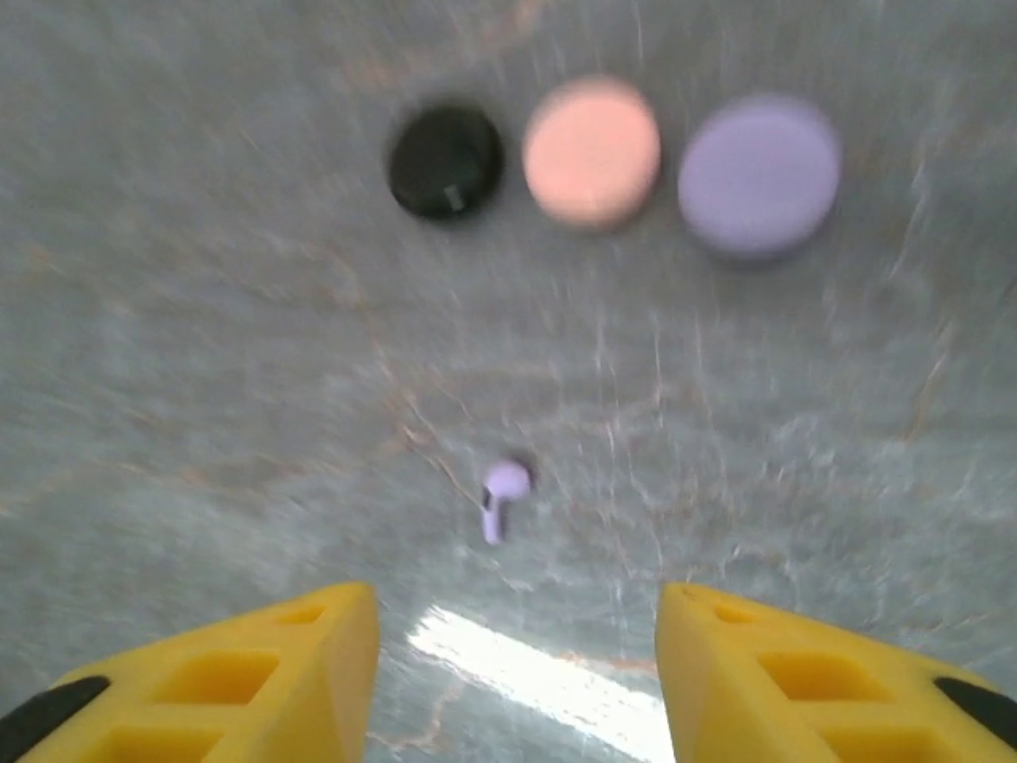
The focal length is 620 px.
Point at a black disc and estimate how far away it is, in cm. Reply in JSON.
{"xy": [447, 159], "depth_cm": 23.7}
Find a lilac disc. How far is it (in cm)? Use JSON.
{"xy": [760, 167], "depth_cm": 19.5}
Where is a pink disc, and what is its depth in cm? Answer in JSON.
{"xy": [591, 143], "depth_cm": 21.7}
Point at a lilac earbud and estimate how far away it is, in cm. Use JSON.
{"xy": [506, 484], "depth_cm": 22.9}
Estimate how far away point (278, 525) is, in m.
0.281
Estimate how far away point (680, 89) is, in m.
0.225
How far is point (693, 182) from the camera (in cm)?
20.4
